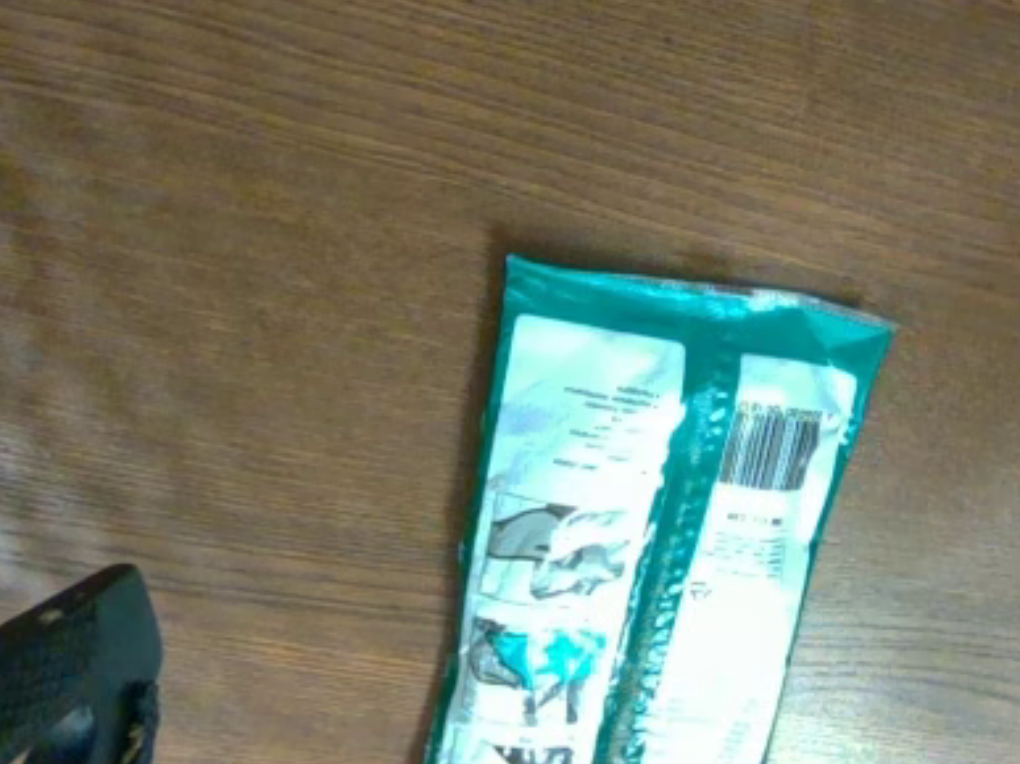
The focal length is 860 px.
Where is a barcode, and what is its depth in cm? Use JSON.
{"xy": [776, 433], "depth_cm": 30.7}
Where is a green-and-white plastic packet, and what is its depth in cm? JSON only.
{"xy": [681, 388], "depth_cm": 29.7}
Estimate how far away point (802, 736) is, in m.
0.349
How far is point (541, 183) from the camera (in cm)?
29.7
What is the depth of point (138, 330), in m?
0.288
